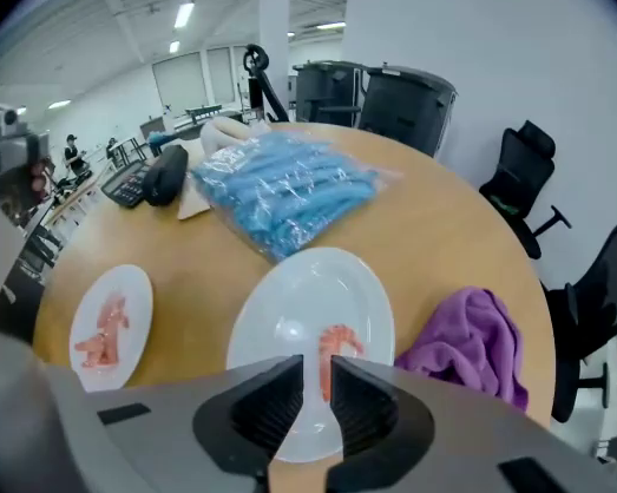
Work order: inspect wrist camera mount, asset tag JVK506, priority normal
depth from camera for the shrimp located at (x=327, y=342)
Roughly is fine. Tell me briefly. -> 13 centimeters or so.
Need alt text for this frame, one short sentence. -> A gripper reaches over a round wooden table with white plates, a bag of blue items and a crumpled cloth.
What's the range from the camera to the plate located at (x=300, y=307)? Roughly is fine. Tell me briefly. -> Close to 15 centimeters.
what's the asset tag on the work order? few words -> Asset tag JVK506
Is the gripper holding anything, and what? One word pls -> Unclear
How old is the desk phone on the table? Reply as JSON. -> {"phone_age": null, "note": "can't tell from the photo"}
